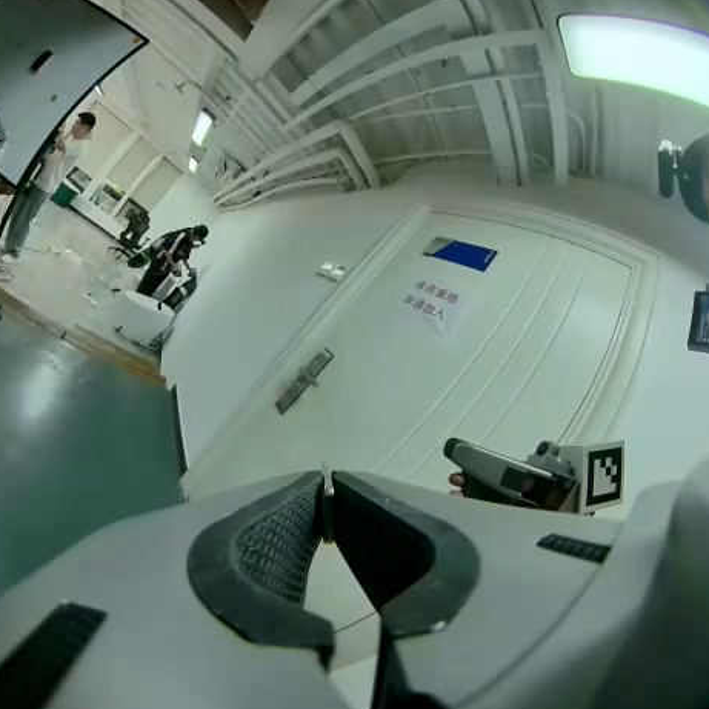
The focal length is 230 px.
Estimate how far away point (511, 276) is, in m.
0.650
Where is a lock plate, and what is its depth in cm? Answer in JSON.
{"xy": [305, 382], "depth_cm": 97.1}
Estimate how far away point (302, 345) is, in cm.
107.0
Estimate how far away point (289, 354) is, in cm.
108.4
